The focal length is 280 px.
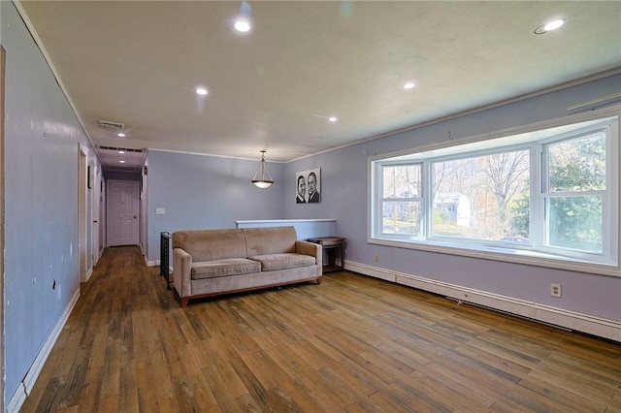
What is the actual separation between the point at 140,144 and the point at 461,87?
544 centimetres

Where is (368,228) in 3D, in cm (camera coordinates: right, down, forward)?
(102, 38, 498)

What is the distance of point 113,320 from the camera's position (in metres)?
3.00

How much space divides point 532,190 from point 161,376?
4121 mm

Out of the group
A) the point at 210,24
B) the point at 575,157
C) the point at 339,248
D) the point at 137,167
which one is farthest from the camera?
the point at 137,167

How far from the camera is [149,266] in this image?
18.8 feet

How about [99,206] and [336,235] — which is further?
[99,206]

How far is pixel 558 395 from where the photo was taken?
183cm

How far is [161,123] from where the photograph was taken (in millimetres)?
4035

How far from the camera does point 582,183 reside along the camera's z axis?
2.86 m

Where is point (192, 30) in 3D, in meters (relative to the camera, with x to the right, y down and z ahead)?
(-0.80, -1.19, 1.92)

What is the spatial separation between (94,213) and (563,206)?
749 cm

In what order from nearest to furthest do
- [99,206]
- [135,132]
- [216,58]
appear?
[216,58]
[135,132]
[99,206]

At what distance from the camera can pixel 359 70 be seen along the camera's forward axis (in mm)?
2500

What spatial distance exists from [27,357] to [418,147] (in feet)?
14.8

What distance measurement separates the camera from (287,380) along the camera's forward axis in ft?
6.49

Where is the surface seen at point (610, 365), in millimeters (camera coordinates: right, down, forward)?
(2282, 1213, 2154)

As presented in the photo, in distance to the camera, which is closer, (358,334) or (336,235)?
(358,334)

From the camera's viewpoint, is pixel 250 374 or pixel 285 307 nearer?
pixel 250 374

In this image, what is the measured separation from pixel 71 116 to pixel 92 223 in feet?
9.13

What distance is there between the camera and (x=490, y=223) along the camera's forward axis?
376 cm

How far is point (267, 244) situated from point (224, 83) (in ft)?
8.60

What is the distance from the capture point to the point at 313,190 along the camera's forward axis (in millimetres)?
6359
